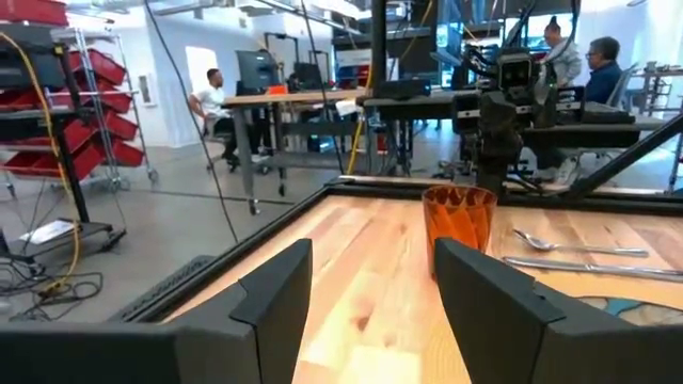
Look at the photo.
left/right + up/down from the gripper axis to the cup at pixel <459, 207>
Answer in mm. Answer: 124 mm to the right, 96 mm down
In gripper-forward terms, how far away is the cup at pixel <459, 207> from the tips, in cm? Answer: 28.1 cm
